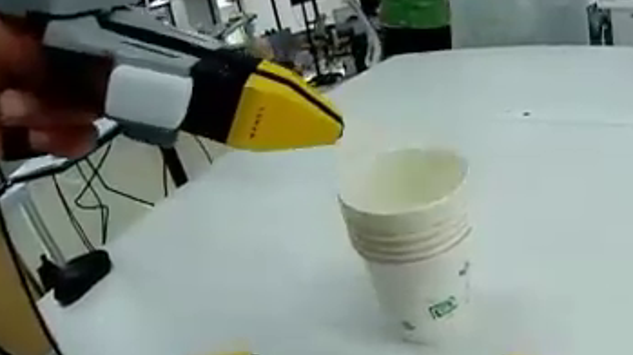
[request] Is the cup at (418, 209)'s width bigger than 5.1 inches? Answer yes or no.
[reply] no
